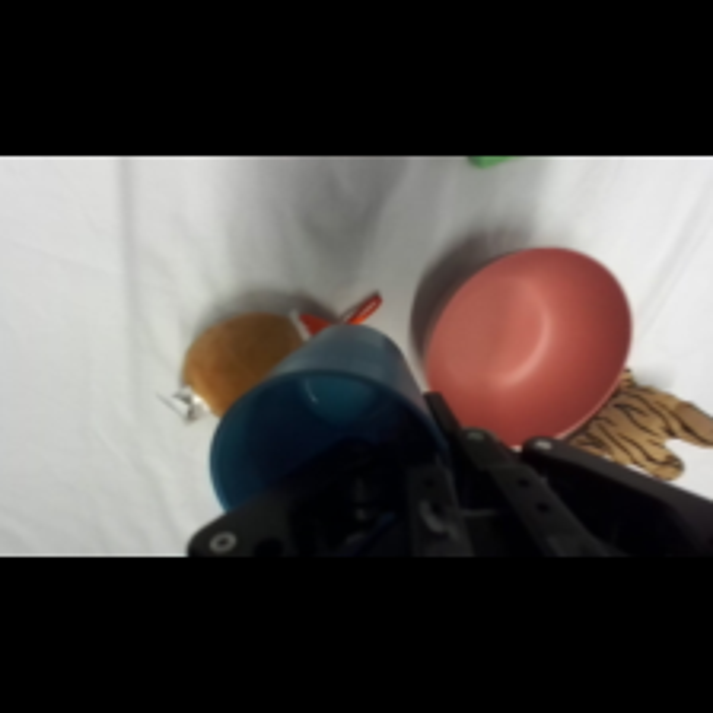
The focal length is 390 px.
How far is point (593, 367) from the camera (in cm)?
35.0
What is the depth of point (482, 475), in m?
0.10
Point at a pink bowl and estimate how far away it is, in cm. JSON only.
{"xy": [536, 342], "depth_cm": 37.4}
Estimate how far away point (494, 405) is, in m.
0.38
